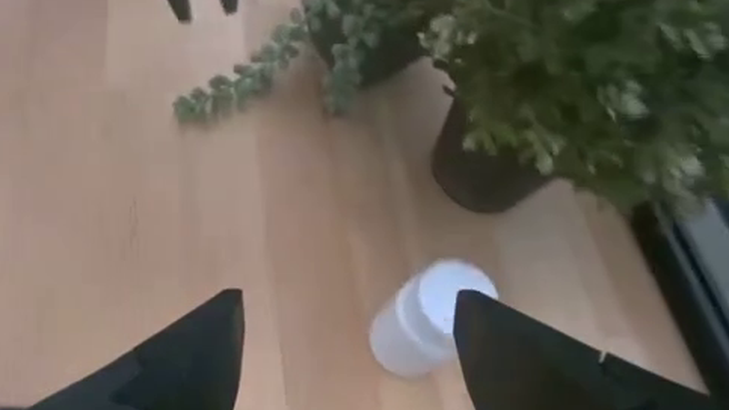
Question: The plant at pixel 612,67, left of the hand or right of it?
Options: right | left
Answer: right

Question: how far is the plant at pixel 612,67 in front of gripper along the direction its pointing
Options: 11.6cm | 7.4cm
Answer: 7.4cm

